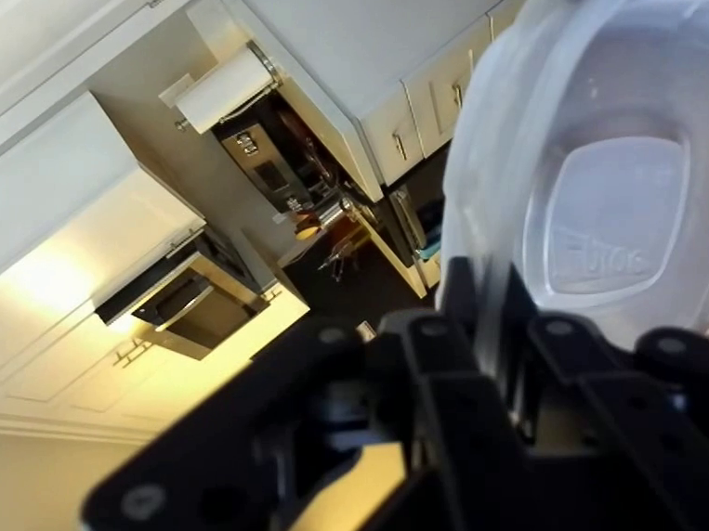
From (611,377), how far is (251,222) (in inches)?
133.33

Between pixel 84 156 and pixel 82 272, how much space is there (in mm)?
378

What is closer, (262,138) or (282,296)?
(262,138)

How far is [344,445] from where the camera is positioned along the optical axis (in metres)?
0.126

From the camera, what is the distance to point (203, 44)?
8.337 ft

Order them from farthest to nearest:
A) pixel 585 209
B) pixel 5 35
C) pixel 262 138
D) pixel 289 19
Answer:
pixel 262 138, pixel 289 19, pixel 5 35, pixel 585 209

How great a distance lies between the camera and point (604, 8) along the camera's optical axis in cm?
16.2

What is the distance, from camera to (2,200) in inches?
83.46

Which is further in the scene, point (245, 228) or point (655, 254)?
point (245, 228)

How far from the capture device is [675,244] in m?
0.232

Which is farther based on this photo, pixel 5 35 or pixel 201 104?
pixel 201 104

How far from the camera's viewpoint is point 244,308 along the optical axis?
2984mm

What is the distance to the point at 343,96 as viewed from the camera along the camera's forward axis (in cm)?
203.1

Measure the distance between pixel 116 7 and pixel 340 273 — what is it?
7.099 feet

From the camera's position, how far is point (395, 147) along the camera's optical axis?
2200 mm

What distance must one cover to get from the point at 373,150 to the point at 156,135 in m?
1.028

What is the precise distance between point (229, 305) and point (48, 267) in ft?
2.901

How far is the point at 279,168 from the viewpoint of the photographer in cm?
306.3

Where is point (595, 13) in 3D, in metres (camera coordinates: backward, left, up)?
(-0.162, -0.058, 0.060)

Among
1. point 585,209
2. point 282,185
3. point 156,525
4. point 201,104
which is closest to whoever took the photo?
point 156,525

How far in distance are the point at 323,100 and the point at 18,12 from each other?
906mm

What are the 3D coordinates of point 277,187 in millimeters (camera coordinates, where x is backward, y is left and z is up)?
(-3165, 359, 363)

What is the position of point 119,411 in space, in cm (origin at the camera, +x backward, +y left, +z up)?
(-294.6, 100.8, -62.7)
